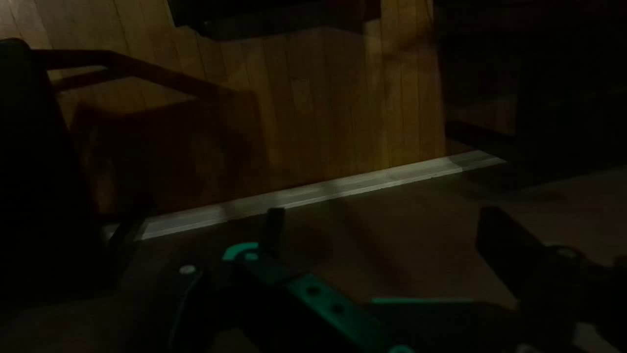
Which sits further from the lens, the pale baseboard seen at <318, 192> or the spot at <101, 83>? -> the pale baseboard seen at <318, 192>
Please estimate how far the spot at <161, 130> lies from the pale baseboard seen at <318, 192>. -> 44 cm
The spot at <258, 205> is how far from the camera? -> 98 cm
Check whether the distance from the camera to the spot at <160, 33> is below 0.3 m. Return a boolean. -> false
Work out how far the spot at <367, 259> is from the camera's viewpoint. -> 75 cm
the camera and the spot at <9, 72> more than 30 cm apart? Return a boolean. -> true
